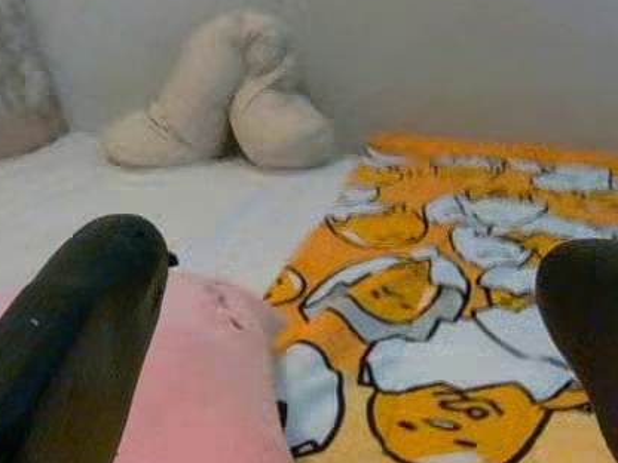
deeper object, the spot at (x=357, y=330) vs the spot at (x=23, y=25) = The spot at (x=23, y=25).
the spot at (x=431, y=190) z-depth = 987 mm.
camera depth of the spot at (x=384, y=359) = 540 mm.
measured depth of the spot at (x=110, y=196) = 1011 mm.
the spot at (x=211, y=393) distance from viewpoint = 267 mm.
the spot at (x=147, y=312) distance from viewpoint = 94 mm.
